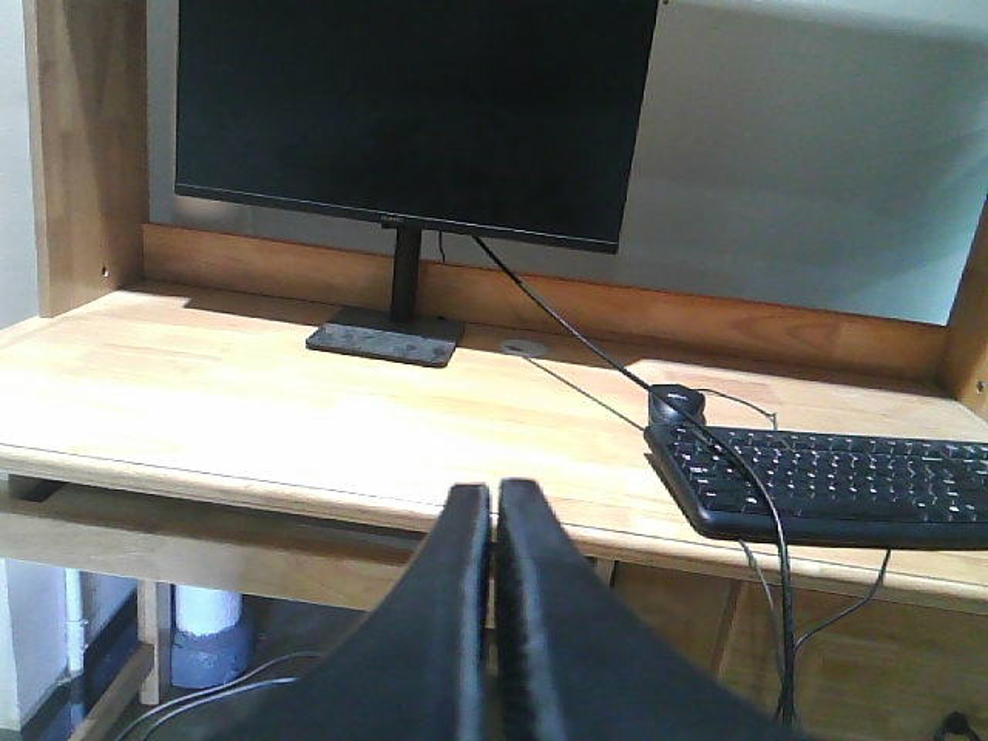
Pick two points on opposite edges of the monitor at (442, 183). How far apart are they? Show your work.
Real size ~ 54.0 cm
Endpoints: (176, 183), (627, 183)
Apparent size = 627 - 176 = 451 px
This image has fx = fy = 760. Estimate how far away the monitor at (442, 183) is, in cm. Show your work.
Depth = focal length * real size / apparent size = 760 * 54.0 / 451 = 91.0 cm
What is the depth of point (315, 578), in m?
0.646
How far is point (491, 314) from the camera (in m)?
1.098
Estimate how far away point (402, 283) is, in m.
1.029
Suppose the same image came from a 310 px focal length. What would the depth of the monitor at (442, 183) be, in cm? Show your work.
Depth = focal length * real size / apparent size = 310 * 54.0 / 451 = 37.1 cm
